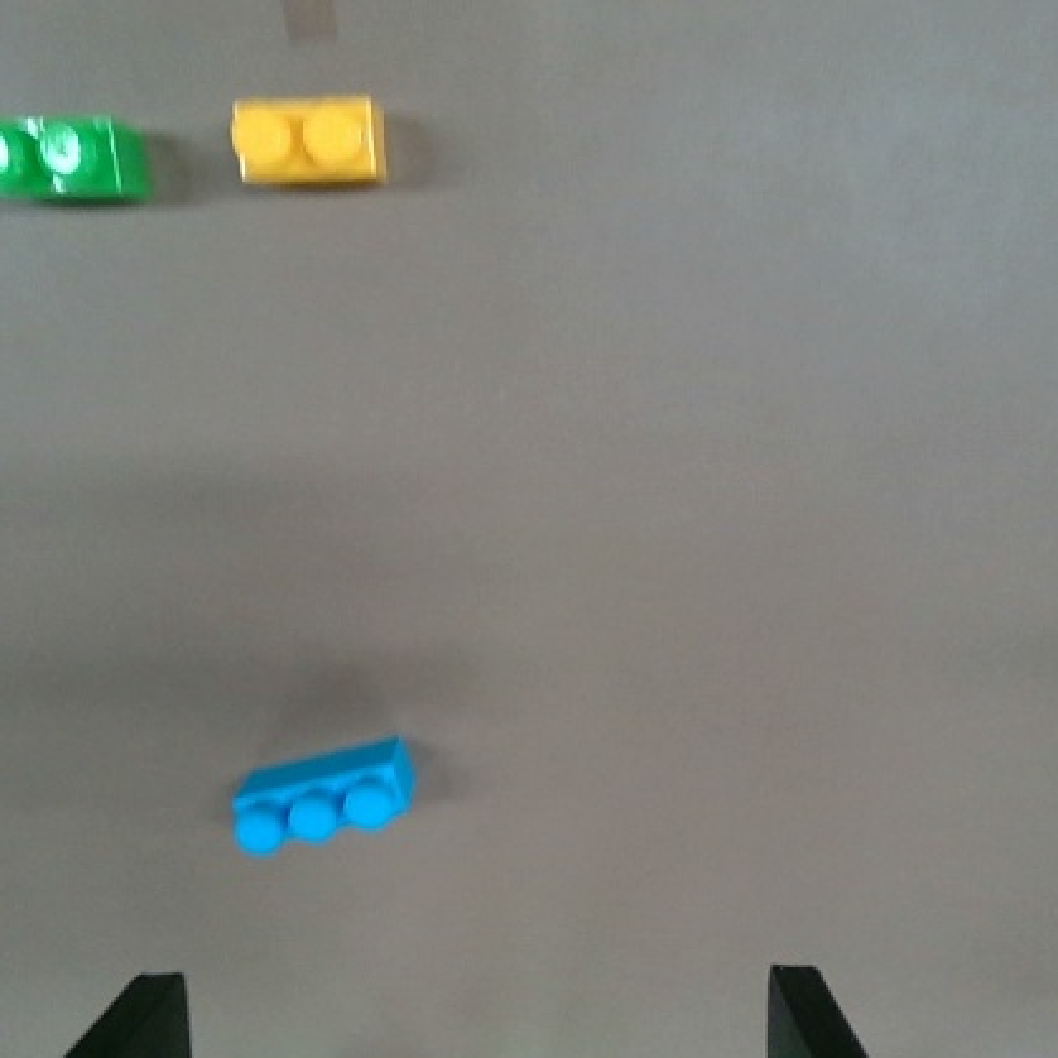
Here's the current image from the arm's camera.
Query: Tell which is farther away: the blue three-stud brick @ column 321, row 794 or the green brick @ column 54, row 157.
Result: The blue three-stud brick
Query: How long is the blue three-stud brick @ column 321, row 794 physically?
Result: Roughly 102 millimetres
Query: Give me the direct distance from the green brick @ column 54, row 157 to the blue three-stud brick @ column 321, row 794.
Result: Roughly 334 millimetres
